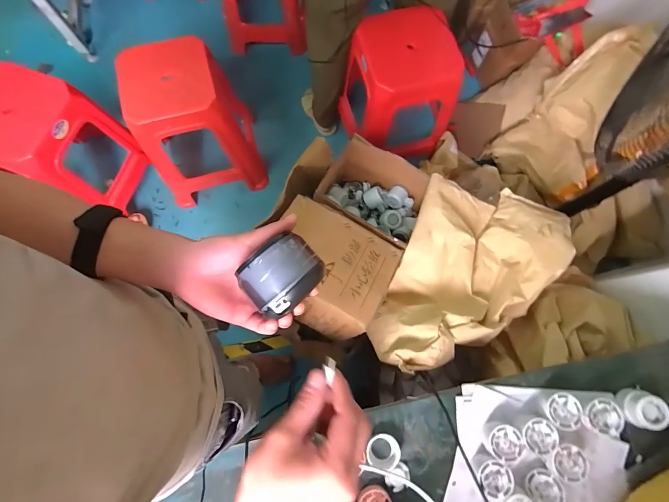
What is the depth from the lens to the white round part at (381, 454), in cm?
56.9
